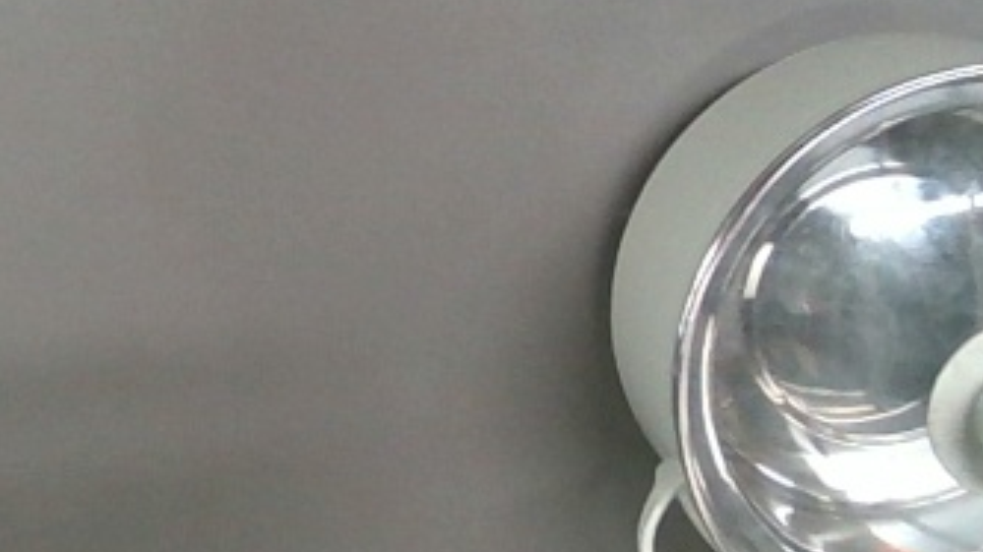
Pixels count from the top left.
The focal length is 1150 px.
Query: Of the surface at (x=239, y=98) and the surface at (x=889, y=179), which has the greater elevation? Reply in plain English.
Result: It's the surface at (x=889, y=179).
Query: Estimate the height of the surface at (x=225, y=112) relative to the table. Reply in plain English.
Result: It's 0.0 cm up.
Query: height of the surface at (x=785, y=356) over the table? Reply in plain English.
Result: Its height is 4.0 cm.
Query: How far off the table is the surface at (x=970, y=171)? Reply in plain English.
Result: It's 5.1 cm up.
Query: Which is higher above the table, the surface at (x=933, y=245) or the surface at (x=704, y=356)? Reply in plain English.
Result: The surface at (x=704, y=356) is higher.
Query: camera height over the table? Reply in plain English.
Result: The camera is at 55.1 cm.
